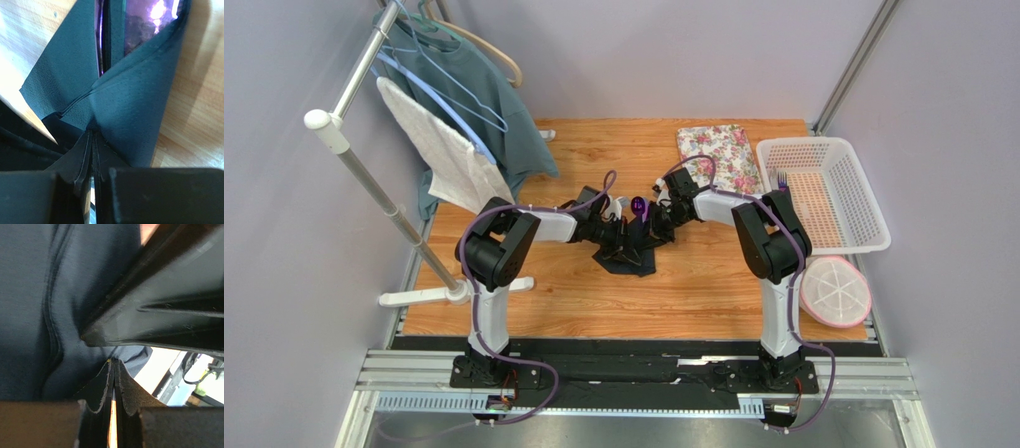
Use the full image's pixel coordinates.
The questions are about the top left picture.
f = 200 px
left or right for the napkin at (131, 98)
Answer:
right
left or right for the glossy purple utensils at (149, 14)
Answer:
right
